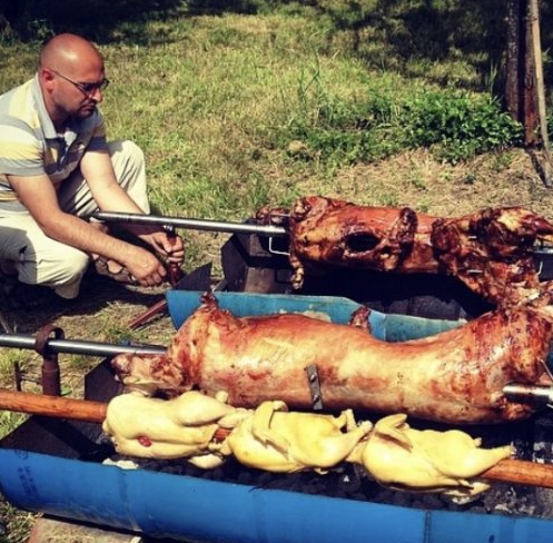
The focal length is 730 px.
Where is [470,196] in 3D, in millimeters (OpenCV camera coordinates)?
(1785, -692, 6674)

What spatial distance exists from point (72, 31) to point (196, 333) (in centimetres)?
1070

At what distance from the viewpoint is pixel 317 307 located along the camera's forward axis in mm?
4070

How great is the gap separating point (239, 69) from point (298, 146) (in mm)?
2991

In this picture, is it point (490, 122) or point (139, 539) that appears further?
point (490, 122)

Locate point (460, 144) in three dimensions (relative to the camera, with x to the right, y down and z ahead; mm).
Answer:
(1839, -1274, 7279)

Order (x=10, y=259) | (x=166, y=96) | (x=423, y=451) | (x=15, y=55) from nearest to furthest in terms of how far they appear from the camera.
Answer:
(x=423, y=451)
(x=10, y=259)
(x=166, y=96)
(x=15, y=55)

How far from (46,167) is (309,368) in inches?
122

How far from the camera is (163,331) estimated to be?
5525 millimetres

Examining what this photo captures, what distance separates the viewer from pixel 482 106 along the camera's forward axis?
7432 mm

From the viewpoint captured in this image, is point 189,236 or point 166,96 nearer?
point 189,236

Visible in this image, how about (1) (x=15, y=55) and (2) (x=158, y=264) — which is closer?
(2) (x=158, y=264)

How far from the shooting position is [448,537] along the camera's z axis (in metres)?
2.79

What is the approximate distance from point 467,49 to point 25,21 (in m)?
7.57

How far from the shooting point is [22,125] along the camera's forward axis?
5.25 metres

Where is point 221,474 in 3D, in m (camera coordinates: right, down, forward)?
(-0.28, 1.03, 3.68)

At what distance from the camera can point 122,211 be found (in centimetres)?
549

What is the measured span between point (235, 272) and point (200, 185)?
266 centimetres

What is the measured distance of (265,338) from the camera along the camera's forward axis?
346 centimetres

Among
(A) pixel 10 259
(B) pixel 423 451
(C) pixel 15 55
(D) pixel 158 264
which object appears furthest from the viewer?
(C) pixel 15 55

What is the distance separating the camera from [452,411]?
315 cm

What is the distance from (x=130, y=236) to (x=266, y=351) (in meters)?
3.33

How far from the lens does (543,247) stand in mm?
4035
